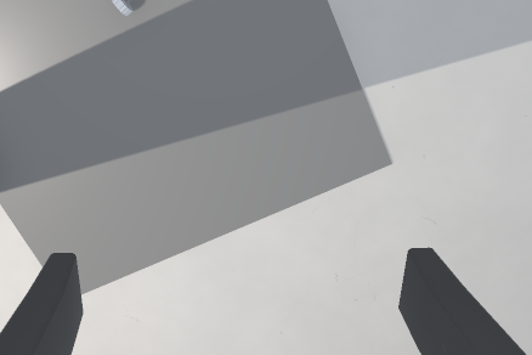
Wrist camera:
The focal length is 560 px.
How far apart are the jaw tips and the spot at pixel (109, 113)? My estimate: 32.4 cm.
